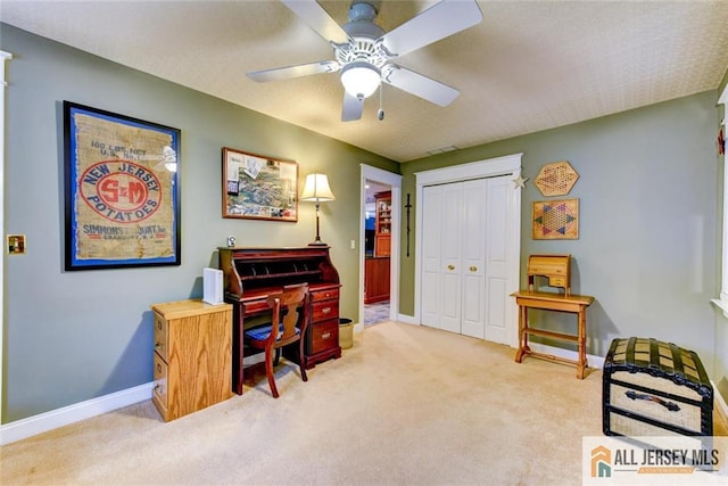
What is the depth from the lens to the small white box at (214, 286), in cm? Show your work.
Opposite edges: (213, 268), (213, 305)
Actual size across the view ≈ 28.9 cm
Size in pixels = 305 − 268 = 37 px
Focal length ≈ 320 px
Distance from the camera = focal length × actual size ÷ size in pixels = 320 × 28.9 ÷ 37 = 249.9 cm
